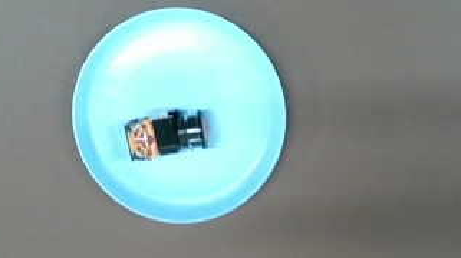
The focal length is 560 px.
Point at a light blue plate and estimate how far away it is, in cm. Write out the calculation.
Position in the image: (206, 55)
Opposite edges: (178, 7), (178, 222)
Size in pixels = 222 − 7 = 215 px
Actual size ≈ 18.7 cm
Depth = focal length × actual size ÷ size in pixels = 560 × 18.7 ÷ 215 = 48.7 cm
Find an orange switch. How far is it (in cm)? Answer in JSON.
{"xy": [167, 132], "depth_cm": 47.4}
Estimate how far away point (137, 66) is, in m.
0.483
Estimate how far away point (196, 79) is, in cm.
48.7
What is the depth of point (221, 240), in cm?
53.2
